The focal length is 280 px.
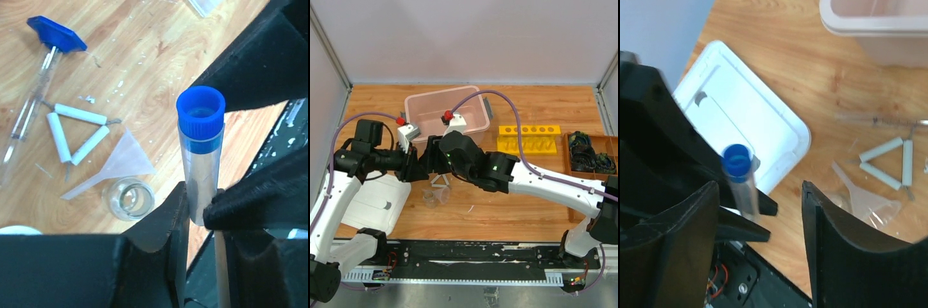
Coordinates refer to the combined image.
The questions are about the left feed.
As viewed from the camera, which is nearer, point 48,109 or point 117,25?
point 48,109

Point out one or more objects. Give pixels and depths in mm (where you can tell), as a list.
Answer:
- white triangle (77, 131): 332 mm
- clear blue-capped tube (201, 137)
- clear funnel (119, 161)
- small clear cup (128, 198)
- thin clear blue-tipped rod (32, 103)

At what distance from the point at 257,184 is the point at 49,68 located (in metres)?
0.298

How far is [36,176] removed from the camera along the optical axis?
1.043ft

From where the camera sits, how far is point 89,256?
0.111 ft

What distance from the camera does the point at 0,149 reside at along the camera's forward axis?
31.0cm

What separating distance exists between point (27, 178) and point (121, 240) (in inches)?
12.00

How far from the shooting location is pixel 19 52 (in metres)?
0.321

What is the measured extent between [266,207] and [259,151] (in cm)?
36.1

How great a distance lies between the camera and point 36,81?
318 millimetres

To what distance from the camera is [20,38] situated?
0.323m

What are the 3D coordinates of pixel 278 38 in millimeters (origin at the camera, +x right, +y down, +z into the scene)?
(41, -38, 86)

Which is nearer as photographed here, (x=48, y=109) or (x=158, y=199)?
(x=48, y=109)

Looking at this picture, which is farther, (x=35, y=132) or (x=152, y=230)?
(x=35, y=132)

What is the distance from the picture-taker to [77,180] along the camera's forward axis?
32.9 cm

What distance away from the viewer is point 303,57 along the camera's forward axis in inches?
3.59

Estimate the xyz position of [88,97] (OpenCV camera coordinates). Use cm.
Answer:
(-7.4, -6.5, 33.8)

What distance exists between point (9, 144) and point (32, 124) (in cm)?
2.9
